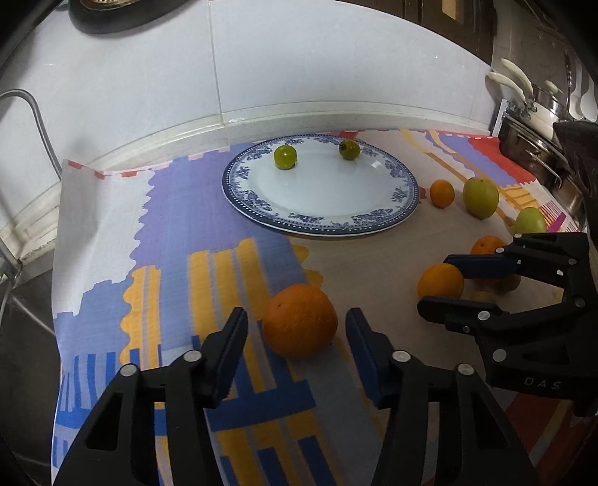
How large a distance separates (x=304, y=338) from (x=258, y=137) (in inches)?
11.64

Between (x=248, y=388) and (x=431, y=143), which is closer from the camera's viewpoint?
(x=248, y=388)

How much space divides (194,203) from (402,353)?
9.00 inches

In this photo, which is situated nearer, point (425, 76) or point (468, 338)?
point (468, 338)

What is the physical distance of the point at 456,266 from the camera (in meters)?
0.138

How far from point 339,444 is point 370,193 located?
0.220m

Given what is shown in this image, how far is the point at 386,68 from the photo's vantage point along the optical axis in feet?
0.899

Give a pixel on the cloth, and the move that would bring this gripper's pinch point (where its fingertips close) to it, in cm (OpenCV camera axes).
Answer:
(187, 224), offset (-10.4, -6.3, 7.1)

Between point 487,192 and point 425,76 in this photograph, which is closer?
point 487,192

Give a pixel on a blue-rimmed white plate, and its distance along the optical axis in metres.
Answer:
(374, 221), 0.184 metres

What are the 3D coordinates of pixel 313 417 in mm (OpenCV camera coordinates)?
(9, 88, 101)

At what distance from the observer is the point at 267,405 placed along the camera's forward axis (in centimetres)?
10.6

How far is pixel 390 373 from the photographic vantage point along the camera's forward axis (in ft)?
0.229

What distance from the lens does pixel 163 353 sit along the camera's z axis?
0.122 meters

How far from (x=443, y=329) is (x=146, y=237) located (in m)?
0.268

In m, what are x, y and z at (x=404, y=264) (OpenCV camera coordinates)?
(0.086, 0.008, 0.168)

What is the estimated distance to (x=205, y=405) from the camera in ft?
0.204

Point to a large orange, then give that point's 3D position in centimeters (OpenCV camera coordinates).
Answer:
(300,326), at (0.2, 3.5, 10.6)

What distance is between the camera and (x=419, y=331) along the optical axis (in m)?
0.131

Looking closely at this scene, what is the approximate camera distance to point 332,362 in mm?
122
